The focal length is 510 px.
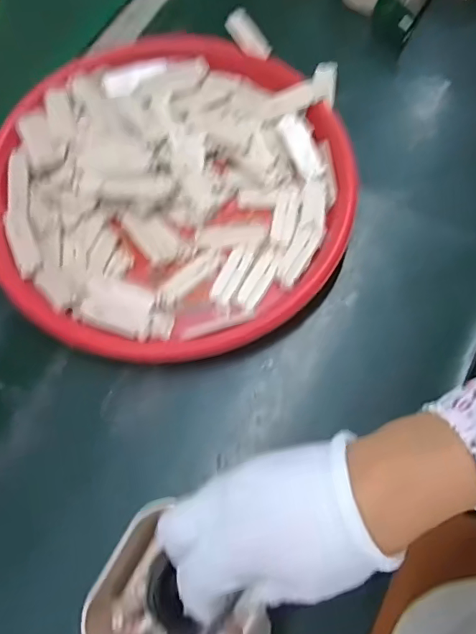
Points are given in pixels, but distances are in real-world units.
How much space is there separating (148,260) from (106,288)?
0.127ft

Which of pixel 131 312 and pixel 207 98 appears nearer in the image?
pixel 131 312

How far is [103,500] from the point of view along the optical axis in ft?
1.218

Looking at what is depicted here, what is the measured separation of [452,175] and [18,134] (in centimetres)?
37.9

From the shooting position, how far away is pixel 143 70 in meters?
0.464

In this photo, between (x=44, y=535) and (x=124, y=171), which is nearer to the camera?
(x=44, y=535)

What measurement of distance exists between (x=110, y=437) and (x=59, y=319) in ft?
0.310

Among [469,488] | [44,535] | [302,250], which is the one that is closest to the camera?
[469,488]

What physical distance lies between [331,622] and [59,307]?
289mm

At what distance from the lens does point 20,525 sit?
365 millimetres

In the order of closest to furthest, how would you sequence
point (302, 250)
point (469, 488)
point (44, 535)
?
point (469, 488) < point (44, 535) < point (302, 250)

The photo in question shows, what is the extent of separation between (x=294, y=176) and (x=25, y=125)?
22.5cm

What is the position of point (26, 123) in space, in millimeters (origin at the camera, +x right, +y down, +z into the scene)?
(-172, -161, 440)

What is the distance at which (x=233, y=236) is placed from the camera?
1.388 feet

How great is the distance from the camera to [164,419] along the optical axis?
1.262 feet

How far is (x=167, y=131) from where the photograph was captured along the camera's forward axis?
44.2 centimetres

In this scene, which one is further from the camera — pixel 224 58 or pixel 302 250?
pixel 224 58

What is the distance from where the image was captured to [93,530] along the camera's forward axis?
36.8cm

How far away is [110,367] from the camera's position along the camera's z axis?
390 mm

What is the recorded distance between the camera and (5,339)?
0.413 metres

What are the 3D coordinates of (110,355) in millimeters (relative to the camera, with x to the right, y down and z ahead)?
(-92, 28, 388)

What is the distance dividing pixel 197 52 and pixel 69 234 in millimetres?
208

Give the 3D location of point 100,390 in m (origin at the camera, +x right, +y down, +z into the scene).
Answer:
(-0.099, 0.054, 0.387)
